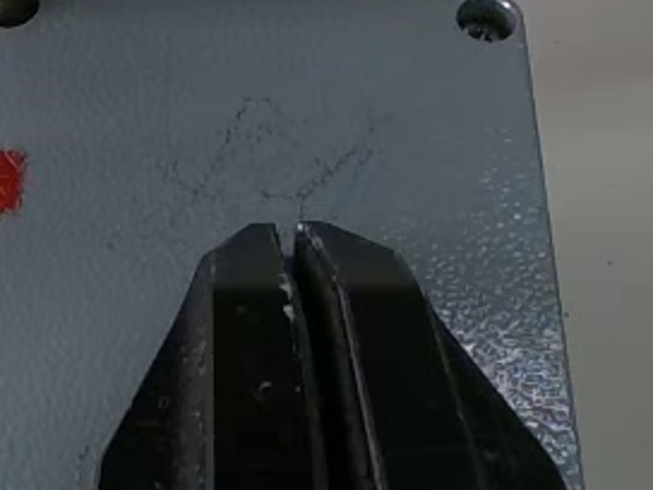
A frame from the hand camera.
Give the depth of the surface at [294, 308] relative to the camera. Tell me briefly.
0.089 meters from the camera.
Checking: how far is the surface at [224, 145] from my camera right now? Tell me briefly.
Roughly 0.109 meters from the viewpoint.
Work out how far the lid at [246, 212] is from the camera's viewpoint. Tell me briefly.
The depth is 0.104 meters.
